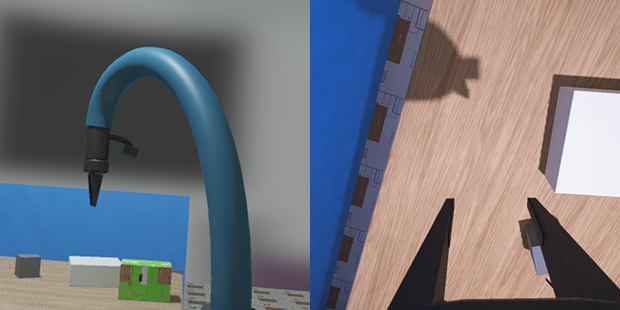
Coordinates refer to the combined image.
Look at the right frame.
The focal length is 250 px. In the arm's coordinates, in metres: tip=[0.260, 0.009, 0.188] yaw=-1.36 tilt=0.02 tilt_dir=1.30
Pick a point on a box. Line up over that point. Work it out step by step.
Box: pixel (604, 143)
Spot straight below the gripper: (483, 132)
Gap right in the image ≈ 0.115 m
Gap up in the image ≈ 0.001 m
Image right, in the arm's axes = (cos(yaw), sin(yaw)) = (cos(-1.36), sin(-1.36)) = (0.209, -0.978)
Image up, in the arm's axes = (-sin(yaw), cos(yaw)) = (0.978, 0.209)
Move = gap right × image right + gap up × image up = 0.115 × (0.209, -0.978) + 0.001 × (0.978, 0.209) = (0.025, -0.112) m
Goal = tip + move = (0.260, 0.009) + (0.025, -0.112) = (0.285, -0.103) m
Length of the move = √(0.025² + (-0.112)²) = 0.115 m
Lined up already (within 0.02 m)? 0.115 ≥ 0.02, so no
